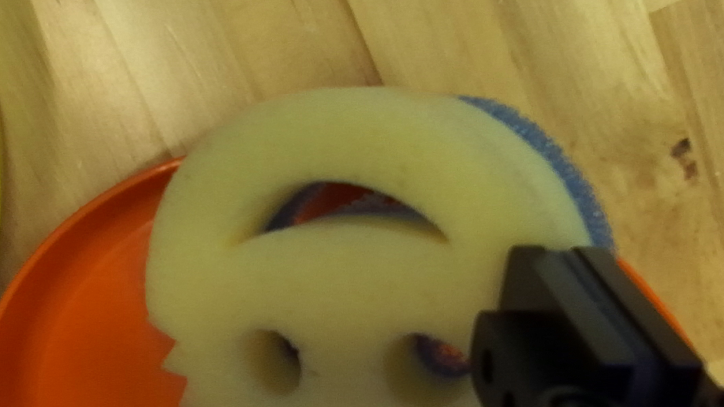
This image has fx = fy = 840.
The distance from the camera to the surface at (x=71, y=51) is 26.4 cm.
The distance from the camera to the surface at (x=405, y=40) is 25.6 cm.
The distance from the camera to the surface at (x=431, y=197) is 16.0 cm.
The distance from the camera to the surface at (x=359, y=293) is 17.0 cm.
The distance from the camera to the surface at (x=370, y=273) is 16.8 cm.
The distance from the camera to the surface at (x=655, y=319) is 13.3 cm.
